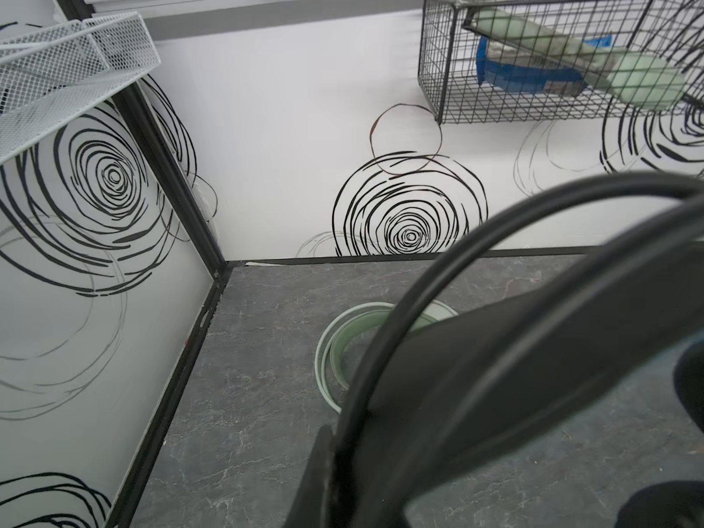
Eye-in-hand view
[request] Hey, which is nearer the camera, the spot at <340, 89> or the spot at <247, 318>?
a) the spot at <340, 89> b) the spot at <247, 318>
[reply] a) the spot at <340, 89>
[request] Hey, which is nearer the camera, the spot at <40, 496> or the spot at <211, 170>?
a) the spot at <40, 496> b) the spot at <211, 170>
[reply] a) the spot at <40, 496>
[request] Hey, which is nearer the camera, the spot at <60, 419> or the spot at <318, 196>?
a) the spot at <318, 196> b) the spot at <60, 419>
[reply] b) the spot at <60, 419>
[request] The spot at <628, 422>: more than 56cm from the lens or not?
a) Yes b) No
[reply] b) No
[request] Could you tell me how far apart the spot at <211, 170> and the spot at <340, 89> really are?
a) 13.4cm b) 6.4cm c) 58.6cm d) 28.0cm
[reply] d) 28.0cm
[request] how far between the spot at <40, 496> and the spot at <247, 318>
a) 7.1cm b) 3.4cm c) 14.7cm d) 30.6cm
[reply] d) 30.6cm
